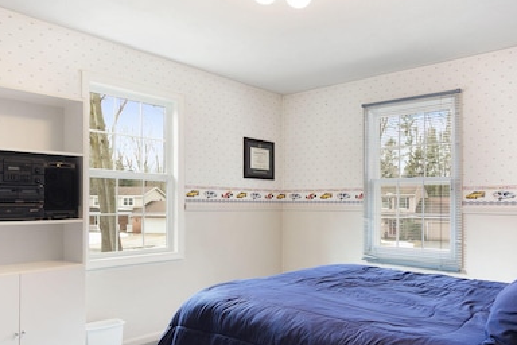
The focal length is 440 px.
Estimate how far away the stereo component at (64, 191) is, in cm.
284.2
